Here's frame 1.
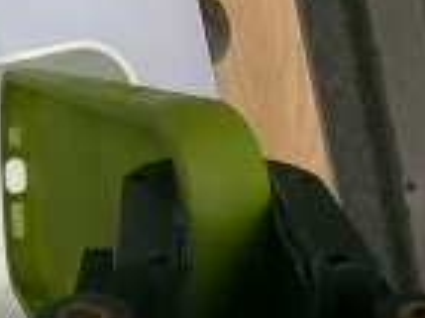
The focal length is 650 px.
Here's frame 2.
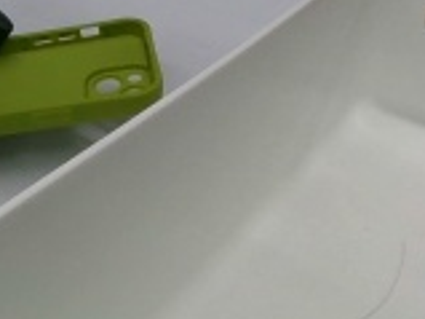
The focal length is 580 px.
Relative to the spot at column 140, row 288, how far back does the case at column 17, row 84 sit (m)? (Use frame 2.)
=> 0.092 meters
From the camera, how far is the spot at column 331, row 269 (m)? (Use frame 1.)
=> 0.075 meters
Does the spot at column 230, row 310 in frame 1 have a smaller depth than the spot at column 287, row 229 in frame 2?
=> Yep
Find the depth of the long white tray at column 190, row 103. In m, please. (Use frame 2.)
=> 0.190 meters
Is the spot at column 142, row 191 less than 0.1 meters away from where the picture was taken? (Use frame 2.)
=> Nope
